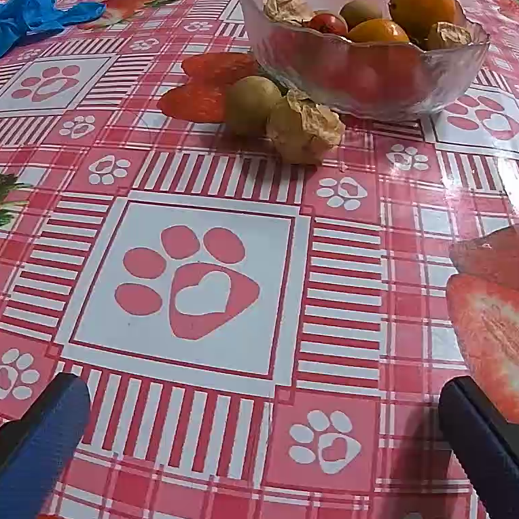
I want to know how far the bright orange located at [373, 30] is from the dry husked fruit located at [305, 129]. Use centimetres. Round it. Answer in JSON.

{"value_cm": 8}

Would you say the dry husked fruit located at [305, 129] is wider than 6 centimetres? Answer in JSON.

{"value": false}

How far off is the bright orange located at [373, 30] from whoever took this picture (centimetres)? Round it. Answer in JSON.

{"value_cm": 18}

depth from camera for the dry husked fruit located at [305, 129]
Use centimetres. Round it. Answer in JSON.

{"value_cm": 15}

